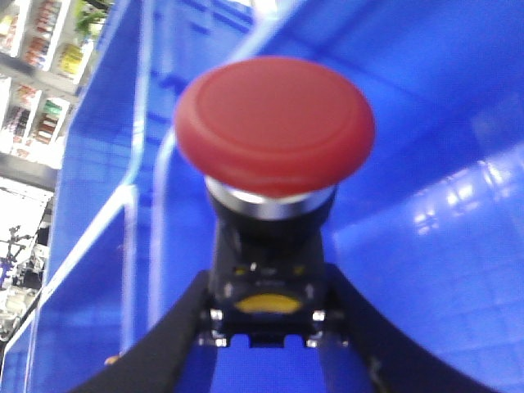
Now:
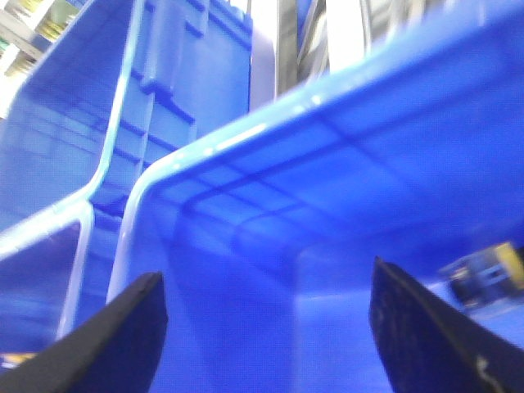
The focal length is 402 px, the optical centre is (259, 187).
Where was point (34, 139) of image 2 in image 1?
[90, 169]
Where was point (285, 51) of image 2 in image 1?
hidden
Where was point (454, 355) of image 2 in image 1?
on the gripper
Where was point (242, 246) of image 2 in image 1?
hidden
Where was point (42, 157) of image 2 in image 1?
[99, 183]
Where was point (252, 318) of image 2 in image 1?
hidden
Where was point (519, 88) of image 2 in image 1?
out of view
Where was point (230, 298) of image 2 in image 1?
hidden
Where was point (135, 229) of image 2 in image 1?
[168, 190]
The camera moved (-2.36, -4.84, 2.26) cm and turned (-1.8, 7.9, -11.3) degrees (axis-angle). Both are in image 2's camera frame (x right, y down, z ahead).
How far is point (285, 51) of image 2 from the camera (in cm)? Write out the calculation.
Same point in image 1: hidden, so can't triangulate
Depth ~ 45.7 cm
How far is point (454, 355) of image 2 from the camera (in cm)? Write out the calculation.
Same point in image 1: it moves with the camera, so can't triangulate
Depth ~ 7.1 cm
